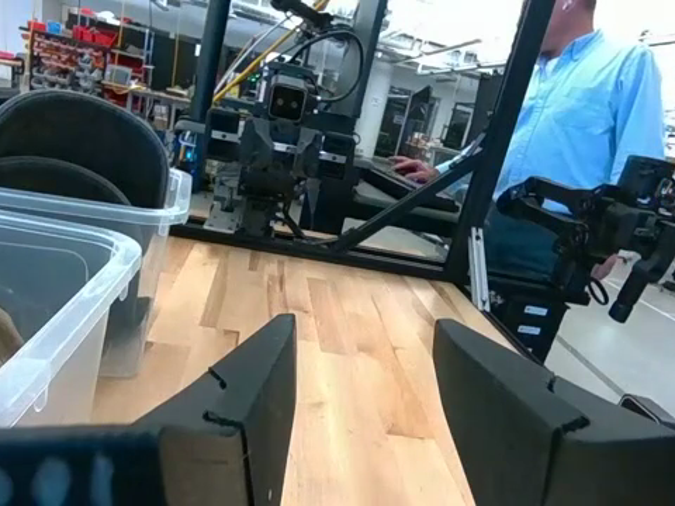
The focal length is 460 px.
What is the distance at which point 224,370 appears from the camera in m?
0.076

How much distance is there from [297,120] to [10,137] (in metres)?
0.297

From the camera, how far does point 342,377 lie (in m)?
0.423

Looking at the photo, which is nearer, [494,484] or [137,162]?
[494,484]

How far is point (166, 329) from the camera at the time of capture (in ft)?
1.357

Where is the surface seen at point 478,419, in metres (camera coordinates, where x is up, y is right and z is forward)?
(-0.030, 0.026, 0.083)

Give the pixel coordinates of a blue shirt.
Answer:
(580, 114)

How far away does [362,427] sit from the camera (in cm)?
36.6

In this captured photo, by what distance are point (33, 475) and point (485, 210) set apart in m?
0.738

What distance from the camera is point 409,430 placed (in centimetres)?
37.9

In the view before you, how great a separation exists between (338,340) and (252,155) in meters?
0.259

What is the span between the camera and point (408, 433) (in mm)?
375

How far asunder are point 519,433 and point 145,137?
408 mm

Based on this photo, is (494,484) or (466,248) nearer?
(494,484)

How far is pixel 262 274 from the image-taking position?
581 millimetres

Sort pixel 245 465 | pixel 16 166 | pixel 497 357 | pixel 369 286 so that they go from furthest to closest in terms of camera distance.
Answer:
pixel 369 286
pixel 16 166
pixel 497 357
pixel 245 465

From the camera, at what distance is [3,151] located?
0.358 metres

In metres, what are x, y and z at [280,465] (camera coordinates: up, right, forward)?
(-0.041, -0.011, 0.087)
